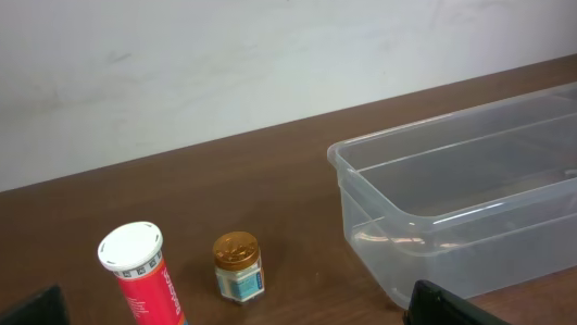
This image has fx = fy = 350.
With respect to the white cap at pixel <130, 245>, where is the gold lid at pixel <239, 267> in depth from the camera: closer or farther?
farther
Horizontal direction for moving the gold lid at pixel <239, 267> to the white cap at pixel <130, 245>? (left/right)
left
